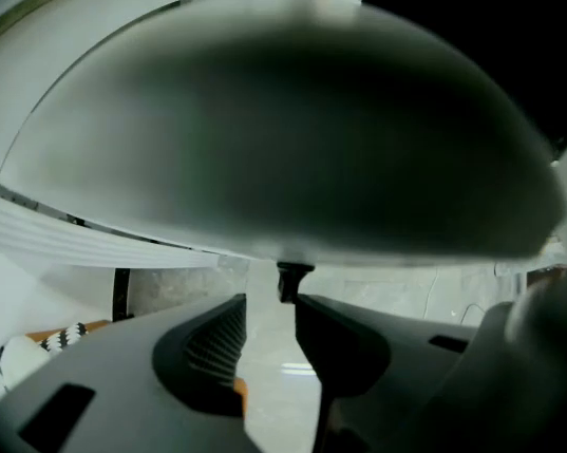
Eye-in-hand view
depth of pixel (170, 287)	58.9 cm
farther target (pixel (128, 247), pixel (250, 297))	pixel (250, 297)
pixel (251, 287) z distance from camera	63.7 cm
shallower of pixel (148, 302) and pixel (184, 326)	pixel (184, 326)
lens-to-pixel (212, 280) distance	61.7 cm
